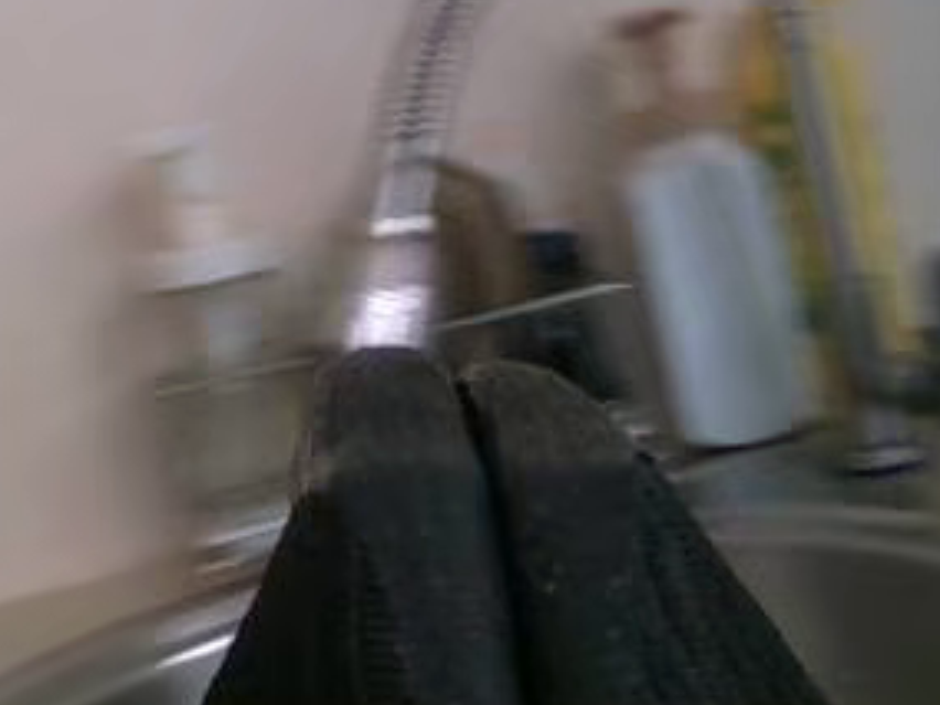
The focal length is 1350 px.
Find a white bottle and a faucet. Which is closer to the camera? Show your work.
White bottle: pixel (703, 203), depth ≈ 54.1 cm
Faucet: pixel (385, 296), depth ≈ 34.4 cm
Depths: 34.4 < 54.1
Closer to the camera: faucet
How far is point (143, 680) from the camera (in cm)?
47.8
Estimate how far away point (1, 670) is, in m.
0.510
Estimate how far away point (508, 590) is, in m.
0.069
